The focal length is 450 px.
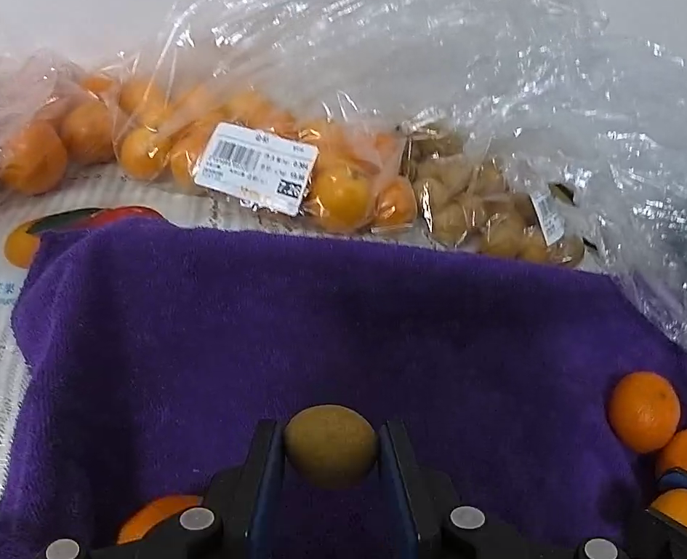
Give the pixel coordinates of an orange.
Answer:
(150,521)

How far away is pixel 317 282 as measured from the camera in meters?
0.175

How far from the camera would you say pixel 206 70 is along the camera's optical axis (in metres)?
0.223

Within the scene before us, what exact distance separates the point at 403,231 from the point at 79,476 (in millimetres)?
197

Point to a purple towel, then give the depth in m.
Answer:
(374, 339), 0.187 m

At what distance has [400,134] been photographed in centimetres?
25.9

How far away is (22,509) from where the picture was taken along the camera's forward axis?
0.253 feet

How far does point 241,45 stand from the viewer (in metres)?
0.226

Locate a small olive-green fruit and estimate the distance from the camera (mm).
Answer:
(330, 446), 107 mm

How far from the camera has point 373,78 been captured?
248mm

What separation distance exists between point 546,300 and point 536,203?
6.6 centimetres

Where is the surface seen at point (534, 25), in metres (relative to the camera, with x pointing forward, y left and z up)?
(0.239, -0.124, 0.168)

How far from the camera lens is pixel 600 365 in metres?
0.216

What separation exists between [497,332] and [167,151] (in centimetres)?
19.3

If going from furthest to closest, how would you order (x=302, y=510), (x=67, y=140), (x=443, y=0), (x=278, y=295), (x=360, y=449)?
1. (x=443, y=0)
2. (x=67, y=140)
3. (x=278, y=295)
4. (x=302, y=510)
5. (x=360, y=449)

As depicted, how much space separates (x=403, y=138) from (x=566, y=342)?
149 mm

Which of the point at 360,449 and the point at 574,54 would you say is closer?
the point at 360,449

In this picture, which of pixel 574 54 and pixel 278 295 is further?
pixel 574 54

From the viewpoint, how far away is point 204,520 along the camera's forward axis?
0.072 m

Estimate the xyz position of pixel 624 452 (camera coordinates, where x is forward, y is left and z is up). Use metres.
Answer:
(0.179, -0.142, -0.082)
